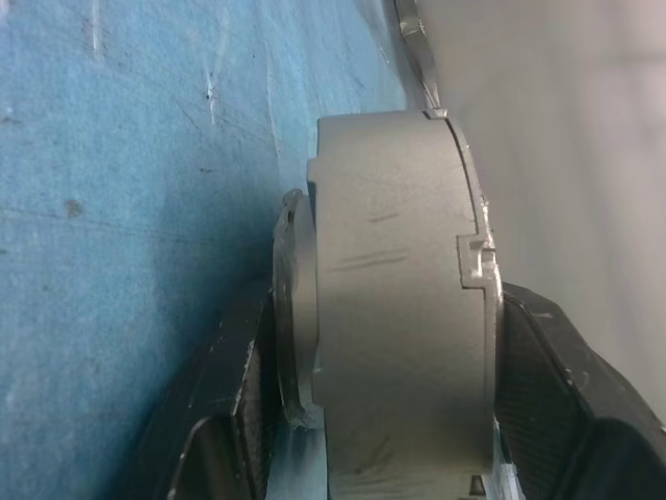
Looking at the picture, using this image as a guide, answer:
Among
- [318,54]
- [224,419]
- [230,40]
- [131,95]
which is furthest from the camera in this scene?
[318,54]

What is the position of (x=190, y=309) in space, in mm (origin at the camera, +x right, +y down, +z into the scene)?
(-29, 11, 82)

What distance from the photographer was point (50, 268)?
6.1cm

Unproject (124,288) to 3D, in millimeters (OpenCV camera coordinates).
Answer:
(-37, 6, 72)

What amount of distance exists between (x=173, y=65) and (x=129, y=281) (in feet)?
0.195

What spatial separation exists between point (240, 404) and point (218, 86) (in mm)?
93

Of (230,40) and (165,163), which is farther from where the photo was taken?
(230,40)

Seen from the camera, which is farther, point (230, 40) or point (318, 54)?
point (318, 54)

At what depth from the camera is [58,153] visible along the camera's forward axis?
0.220 ft

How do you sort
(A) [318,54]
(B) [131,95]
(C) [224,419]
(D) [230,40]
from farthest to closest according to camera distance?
(A) [318,54] > (D) [230,40] > (B) [131,95] > (C) [224,419]

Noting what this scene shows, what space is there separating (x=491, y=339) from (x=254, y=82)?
0.386 feet

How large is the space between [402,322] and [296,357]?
0.88 inches

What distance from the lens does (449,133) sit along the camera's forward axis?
0.085m

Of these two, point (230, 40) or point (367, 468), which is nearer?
point (367, 468)

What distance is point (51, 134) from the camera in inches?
2.62

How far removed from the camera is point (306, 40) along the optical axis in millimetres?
204

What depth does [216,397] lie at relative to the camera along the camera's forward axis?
0.215 feet

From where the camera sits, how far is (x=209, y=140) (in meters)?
0.108

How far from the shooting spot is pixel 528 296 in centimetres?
8.1

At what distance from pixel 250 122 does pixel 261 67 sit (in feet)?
0.105

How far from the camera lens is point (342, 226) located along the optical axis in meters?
0.073

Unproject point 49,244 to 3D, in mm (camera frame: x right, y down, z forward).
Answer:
(-44, -1, 62)
